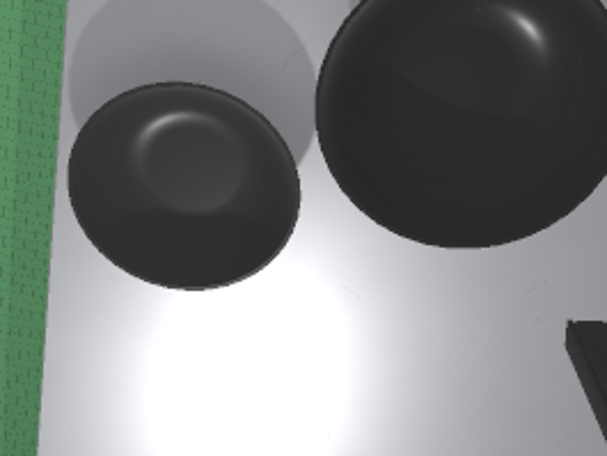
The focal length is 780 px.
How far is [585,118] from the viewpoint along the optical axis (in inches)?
18.48

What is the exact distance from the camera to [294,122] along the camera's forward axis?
1.686ft

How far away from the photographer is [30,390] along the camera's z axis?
1852 mm

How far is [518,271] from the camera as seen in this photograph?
56.0 centimetres

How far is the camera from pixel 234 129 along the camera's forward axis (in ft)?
1.682

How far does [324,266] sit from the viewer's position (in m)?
0.567

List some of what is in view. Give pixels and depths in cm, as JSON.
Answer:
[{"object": "bowl", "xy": [473, 99], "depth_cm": 49.4}]

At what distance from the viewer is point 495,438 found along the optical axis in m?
0.637

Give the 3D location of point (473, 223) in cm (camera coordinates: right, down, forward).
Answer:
(11.0, -0.3, 49.7)

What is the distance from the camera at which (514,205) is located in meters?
0.495
